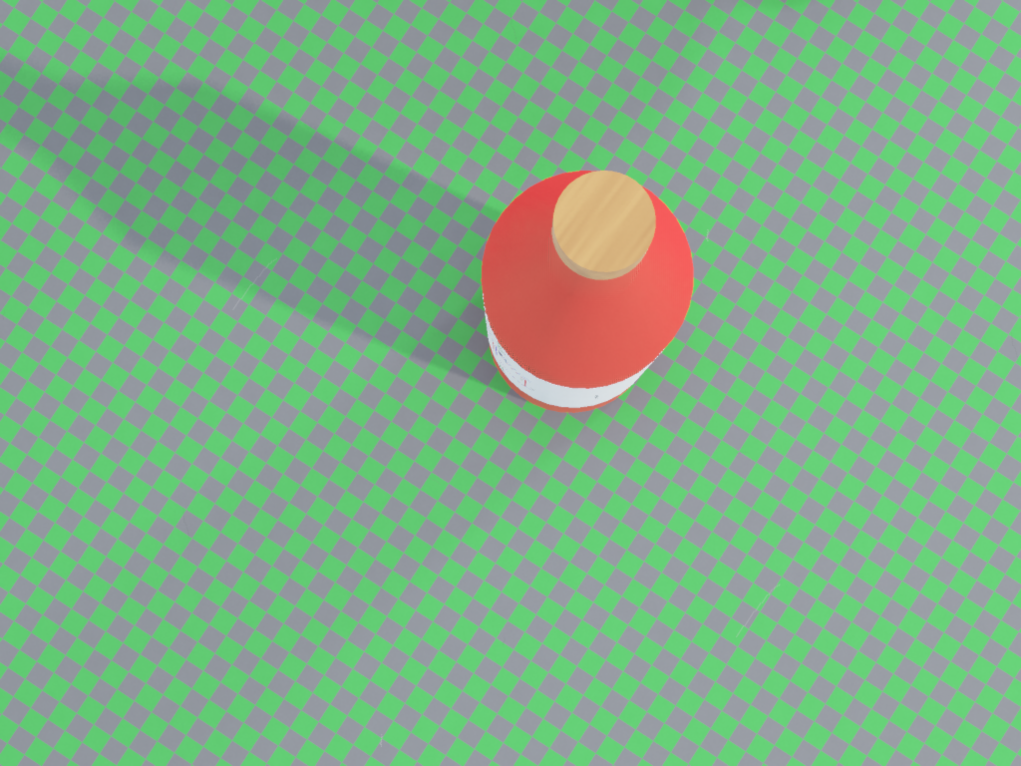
How far is point (823,376) beyond the bottle at (583,288) as seen from the camera? Answer in inches.
Answer: 10.2 in
farther from camera: point (593,181) than point (558,393)? (Y/N)
Answer: N
Say the depth of point (928,494). Answer in inches.
Answer: 31.8 in
Is the distance from the camera to point (514,260) greater than the distance to point (833,162)? (Y/N)
Answer: N
what is distance of point (592,366) to the camera
Answer in inches.
Answer: 24.3 in
